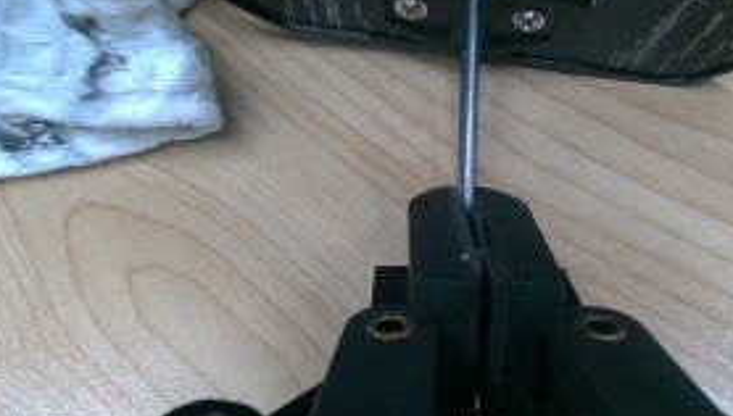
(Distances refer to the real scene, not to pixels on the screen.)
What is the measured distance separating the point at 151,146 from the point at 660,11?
10.5 centimetres

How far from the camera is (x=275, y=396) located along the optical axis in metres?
0.102

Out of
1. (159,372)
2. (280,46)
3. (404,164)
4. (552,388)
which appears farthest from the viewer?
(280,46)

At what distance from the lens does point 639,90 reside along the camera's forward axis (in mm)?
133

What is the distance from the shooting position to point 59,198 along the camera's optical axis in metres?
0.127

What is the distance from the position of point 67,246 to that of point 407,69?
84 millimetres

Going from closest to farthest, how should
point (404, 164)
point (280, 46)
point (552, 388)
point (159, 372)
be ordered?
point (552, 388)
point (159, 372)
point (404, 164)
point (280, 46)

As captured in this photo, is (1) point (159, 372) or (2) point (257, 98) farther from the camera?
(2) point (257, 98)

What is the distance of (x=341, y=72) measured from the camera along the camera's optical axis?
0.465ft

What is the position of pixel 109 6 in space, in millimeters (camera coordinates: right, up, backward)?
(-49, 39, -114)

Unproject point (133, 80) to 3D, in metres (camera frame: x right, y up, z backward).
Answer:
(-0.046, 0.025, -0.118)

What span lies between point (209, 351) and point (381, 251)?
37mm

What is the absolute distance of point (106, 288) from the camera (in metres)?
0.115

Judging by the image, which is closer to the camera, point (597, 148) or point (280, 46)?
point (597, 148)

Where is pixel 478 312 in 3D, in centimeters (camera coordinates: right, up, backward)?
(1.5, -1.4, -7.4)

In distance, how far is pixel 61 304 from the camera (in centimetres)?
11.4

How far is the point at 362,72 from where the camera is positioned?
141 millimetres

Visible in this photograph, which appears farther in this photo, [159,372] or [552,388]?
[159,372]

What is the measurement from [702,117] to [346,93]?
84 millimetres

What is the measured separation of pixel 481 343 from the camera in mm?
75

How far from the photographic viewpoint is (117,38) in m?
0.120

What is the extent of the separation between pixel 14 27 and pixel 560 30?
0.106 m

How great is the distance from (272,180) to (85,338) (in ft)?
0.153
